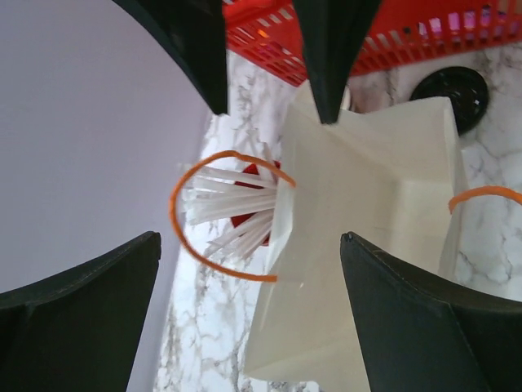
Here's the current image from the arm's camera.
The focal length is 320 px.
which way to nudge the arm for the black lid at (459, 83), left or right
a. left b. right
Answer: b
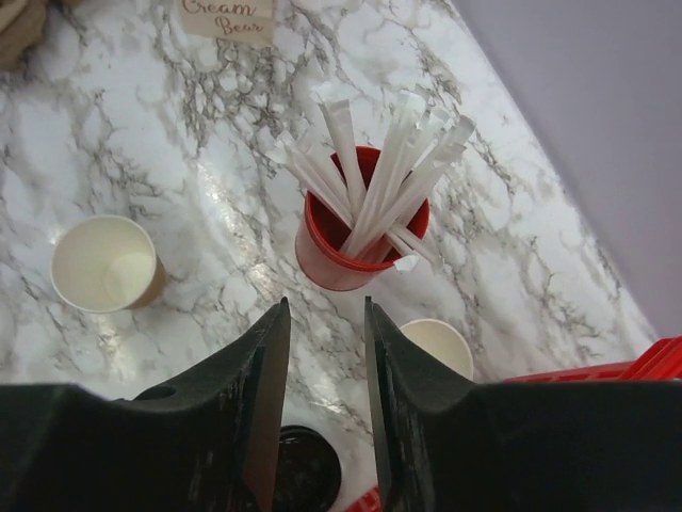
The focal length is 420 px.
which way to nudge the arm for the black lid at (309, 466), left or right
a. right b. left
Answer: b
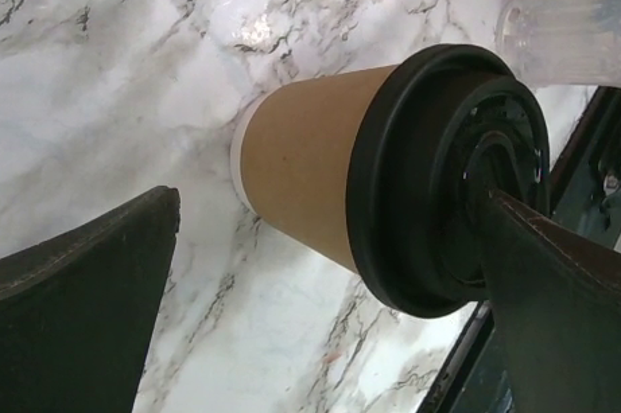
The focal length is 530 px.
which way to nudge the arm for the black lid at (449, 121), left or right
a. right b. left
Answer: a
